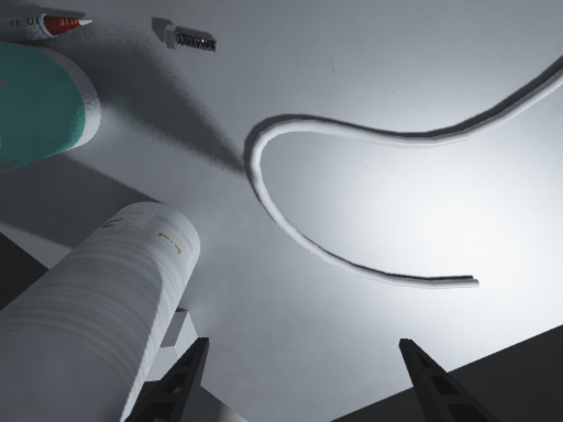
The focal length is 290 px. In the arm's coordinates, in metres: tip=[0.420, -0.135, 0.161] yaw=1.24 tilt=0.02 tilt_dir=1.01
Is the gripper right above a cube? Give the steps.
Cube: at (173, 345)
Spot straight below the gripper: (294, 241)
Gap right in the picture ≈ -0.086 m
Gap up in the picture ≈ -0.064 m
Picture right, in the arm's axes = (cos(yaw), sin(yaw)) = (cos(1.24), sin(1.24)) = (0.325, 0.946)
Picture up, in the arm's axes = (-sin(yaw), cos(yaw)) = (-0.946, 0.325)
Move = gap right × picture right + gap up × picture up = -0.086 × (0.325, 0.946) + (-0.064) × (-0.946, 0.325) = (0.033, -0.102) m
Goal = tip + move = (0.420, -0.135) + (0.033, -0.102) = (0.453, -0.237) m
Distance to move = √(0.033² + (-0.102)²) = 0.107 m
Lined up (within 0.02 m)? 0.107 ≥ 0.02, so no
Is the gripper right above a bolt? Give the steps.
Bolt: at (187, 40)
Spot straight below the gripper: (294, 241)
Gap right in the picture ≈ -0.056 m
Gap up in the picture ≈ 0.124 m
Picture right, in the arm's axes = (cos(yaw), sin(yaw)) = (cos(1.24), sin(1.24)) = (0.325, 0.946)
Picture up, in the arm's axes = (-sin(yaw), cos(yaw)) = (-0.946, 0.325)
Move = gap right × picture right + gap up × picture up = -0.056 × (0.325, 0.946) + 0.124 × (-0.946, 0.325) = (-0.136, -0.013) m
Goal = tip + move = (0.420, -0.135) + (-0.136, -0.013) = (0.284, -0.148) m
Distance to move = √((-0.136)² + (-0.013)²) = 0.137 m
Lined up (within 0.02 m)? 0.137 ≥ 0.02, so no
